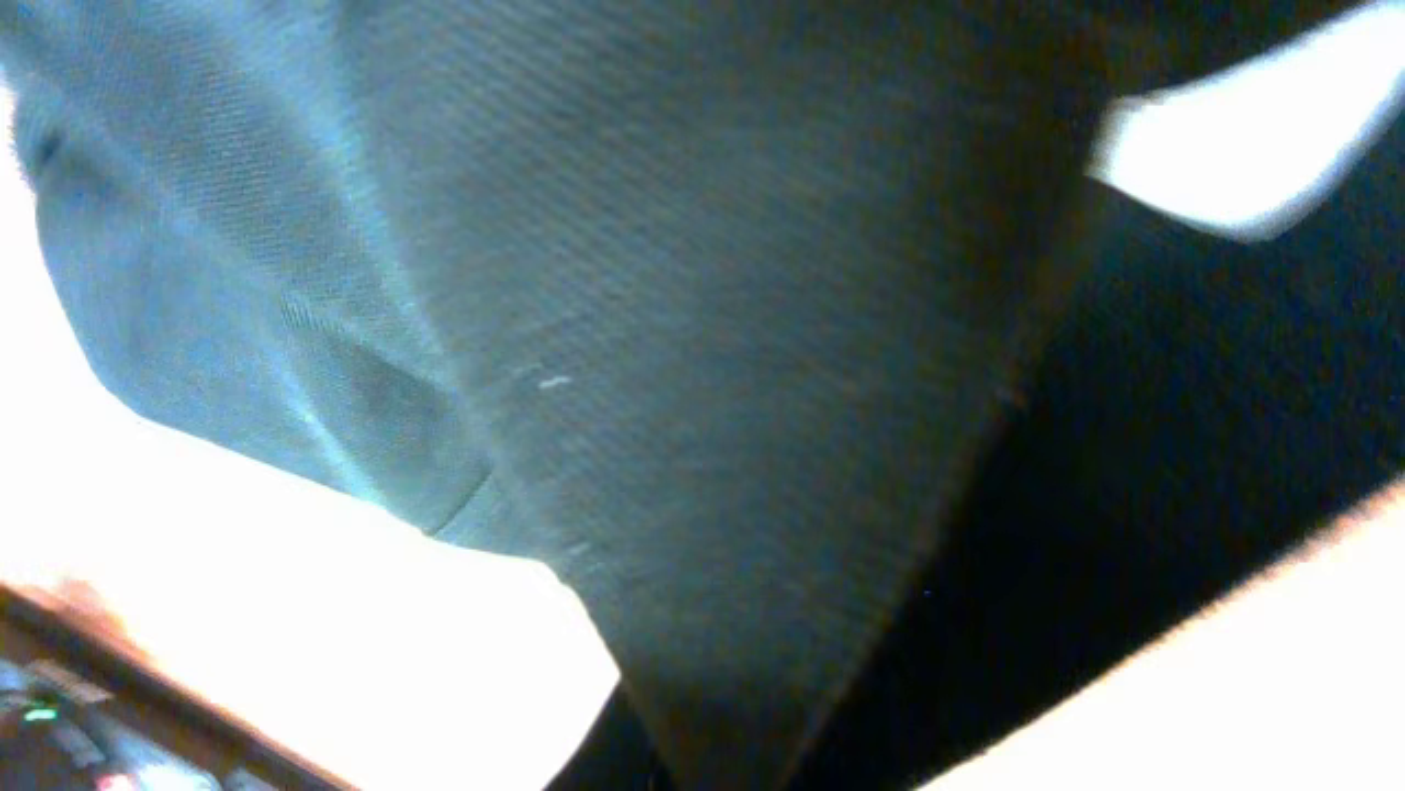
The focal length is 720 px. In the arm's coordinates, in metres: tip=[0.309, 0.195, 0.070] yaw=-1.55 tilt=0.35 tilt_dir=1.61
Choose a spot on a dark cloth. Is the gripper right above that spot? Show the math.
Dark cloth: at (598, 273)
Where the gripper would land: (817, 409)
Error right in the image ≈ -0.017 m
Error up in the image ≈ 0.047 m
Image right, in the arm's axes = (cos(yaw), sin(yaw)) = (cos(-1.55), sin(-1.55)) = (0.021, -1.000)
Image up, in the arm's axes = (-sin(yaw), cos(yaw)) = (1.000, 0.021)
Move = error right × image right + error up × image up = -0.017 × (0.021, -1.000) + 0.047 × (1.000, 0.021) = (0.047, 0.018) m
Goal = tip + move = (0.309, 0.195) + (0.047, 0.018) = (0.356, 0.213) m
Distance to move = √(0.047² + 0.018²) = 0.050 m
Lined up (within 0.02 m)? 0.050 ≥ 0.02, so no
